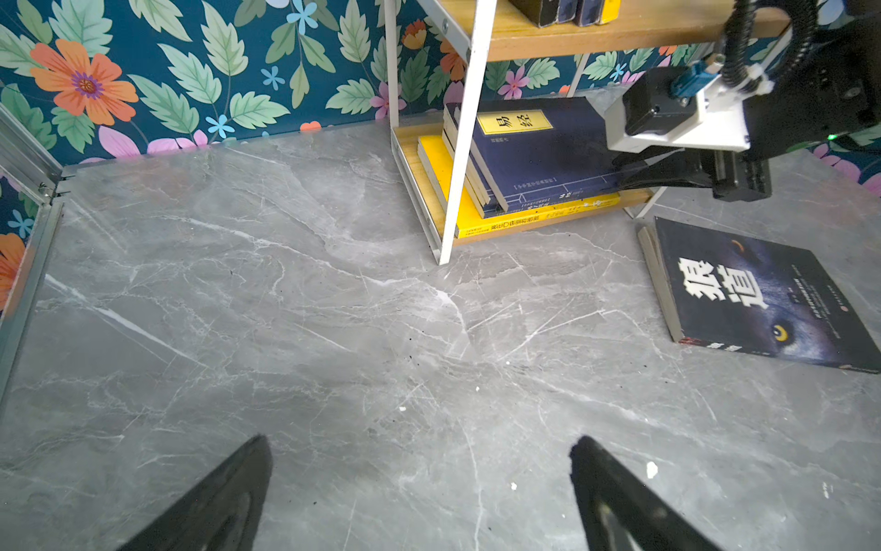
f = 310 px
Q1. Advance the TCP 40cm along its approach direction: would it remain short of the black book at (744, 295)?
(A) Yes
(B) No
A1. (B) No

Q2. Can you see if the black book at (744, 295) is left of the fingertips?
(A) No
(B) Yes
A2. (A) No

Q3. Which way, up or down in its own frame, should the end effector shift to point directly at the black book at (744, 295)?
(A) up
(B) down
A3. (B) down

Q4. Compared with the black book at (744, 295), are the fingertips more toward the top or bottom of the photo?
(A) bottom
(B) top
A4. (A) bottom

